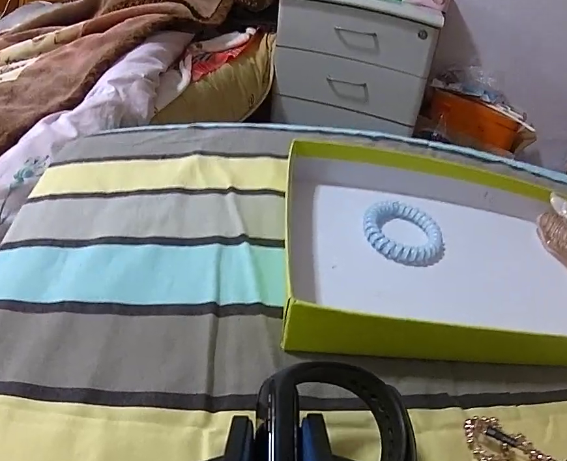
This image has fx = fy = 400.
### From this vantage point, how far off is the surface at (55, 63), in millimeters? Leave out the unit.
711

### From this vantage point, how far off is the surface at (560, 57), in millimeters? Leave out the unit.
1053

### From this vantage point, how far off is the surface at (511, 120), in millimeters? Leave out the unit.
1077

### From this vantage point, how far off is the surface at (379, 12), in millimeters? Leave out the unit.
837

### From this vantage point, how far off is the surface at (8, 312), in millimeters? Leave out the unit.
182

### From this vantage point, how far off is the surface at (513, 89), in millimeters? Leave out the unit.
1194

